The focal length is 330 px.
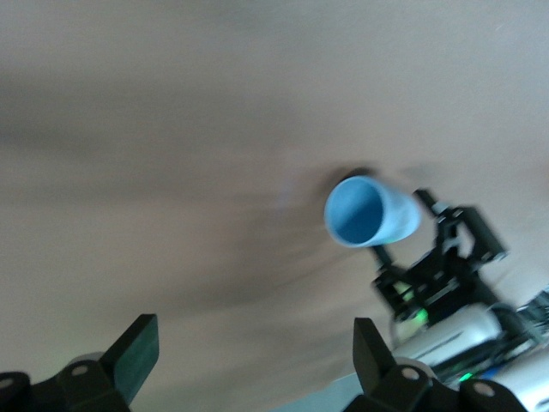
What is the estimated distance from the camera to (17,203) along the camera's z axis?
0.256 m

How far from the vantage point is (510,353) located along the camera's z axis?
271 millimetres

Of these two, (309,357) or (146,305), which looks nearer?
(146,305)

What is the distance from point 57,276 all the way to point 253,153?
0.222 meters

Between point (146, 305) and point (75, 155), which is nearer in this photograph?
point (75, 155)

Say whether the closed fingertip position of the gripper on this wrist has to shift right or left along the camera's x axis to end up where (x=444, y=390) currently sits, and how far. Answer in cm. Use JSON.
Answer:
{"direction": "right", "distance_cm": 6.3}

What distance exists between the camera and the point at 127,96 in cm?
23.9

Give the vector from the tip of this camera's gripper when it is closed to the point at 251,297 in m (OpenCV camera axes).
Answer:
(-0.026, 0.064, 0.313)

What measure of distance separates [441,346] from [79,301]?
36.0cm

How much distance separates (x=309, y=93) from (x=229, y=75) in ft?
0.254

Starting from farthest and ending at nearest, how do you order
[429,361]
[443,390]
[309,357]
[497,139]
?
1. [309,357]
2. [497,139]
3. [429,361]
4. [443,390]

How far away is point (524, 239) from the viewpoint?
83.0 cm

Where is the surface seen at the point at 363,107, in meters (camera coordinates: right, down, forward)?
(0.087, -0.103, 0.337)

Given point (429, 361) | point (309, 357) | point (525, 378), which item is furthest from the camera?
point (309, 357)

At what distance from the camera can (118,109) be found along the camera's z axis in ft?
0.795

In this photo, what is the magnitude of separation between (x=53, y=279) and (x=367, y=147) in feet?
1.150

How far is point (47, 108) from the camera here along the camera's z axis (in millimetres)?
223

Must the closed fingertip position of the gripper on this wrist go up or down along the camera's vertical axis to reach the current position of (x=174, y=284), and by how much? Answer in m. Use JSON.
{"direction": "down", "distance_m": 0.026}

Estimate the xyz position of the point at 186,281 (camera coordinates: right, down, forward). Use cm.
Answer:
(-10.8, 8.6, 39.7)

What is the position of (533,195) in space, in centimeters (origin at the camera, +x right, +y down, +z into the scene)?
(52.3, -2.9, 67.1)

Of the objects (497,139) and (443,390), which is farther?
(497,139)

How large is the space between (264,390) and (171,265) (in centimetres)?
52.4

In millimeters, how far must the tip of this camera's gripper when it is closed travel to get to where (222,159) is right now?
184

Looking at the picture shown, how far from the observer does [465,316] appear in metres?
0.292

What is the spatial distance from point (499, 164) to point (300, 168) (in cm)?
37.7

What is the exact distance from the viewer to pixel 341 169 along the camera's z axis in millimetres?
382

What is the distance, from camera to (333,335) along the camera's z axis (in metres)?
0.704
